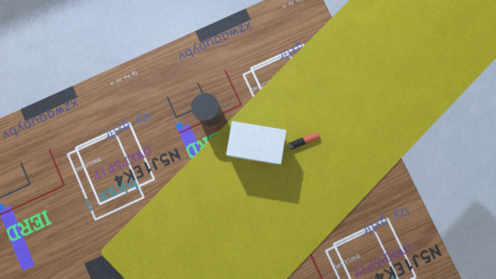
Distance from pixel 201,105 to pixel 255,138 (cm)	8.1
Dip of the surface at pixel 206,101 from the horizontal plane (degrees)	0
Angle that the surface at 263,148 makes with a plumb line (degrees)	90
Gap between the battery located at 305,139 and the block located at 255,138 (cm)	1.0
